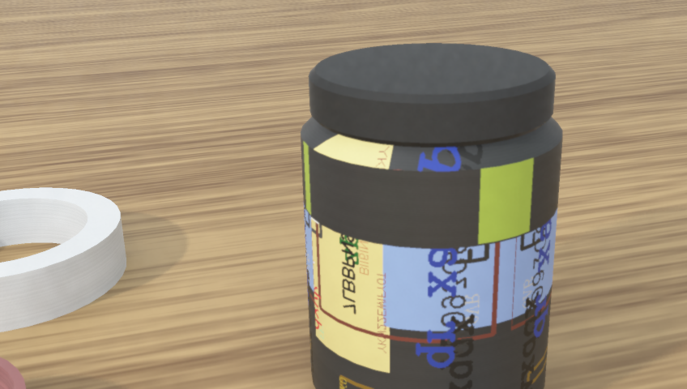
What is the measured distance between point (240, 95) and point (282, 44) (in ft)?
0.711

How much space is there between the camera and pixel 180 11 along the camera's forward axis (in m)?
1.122

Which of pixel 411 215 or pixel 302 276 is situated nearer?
pixel 411 215

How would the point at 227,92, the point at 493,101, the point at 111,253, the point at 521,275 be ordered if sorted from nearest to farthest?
1. the point at 493,101
2. the point at 521,275
3. the point at 111,253
4. the point at 227,92

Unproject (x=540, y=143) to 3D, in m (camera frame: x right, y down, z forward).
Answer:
(0.057, -0.015, 0.240)

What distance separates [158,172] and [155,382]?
234 mm

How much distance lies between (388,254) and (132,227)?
0.233 meters

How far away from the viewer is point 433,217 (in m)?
0.231

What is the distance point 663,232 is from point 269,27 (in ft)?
2.170

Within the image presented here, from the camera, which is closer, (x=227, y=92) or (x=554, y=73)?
(x=554, y=73)

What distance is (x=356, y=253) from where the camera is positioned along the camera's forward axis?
0.243m

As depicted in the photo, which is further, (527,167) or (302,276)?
(302,276)

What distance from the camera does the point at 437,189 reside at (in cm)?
22.8

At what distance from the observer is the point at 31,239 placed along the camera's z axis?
42.0 cm

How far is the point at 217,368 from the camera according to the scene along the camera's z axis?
310 mm

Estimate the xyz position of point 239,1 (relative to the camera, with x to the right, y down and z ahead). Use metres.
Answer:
(-0.150, -0.278, 1.201)

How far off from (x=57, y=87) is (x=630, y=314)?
0.559 m

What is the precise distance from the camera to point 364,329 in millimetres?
251

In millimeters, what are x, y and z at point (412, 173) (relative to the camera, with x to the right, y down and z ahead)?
(19, -6, 227)

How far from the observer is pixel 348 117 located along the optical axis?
234 millimetres

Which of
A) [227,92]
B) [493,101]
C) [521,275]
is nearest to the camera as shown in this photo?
[493,101]

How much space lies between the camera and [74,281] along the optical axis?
350 millimetres

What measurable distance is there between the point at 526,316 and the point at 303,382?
8.9cm
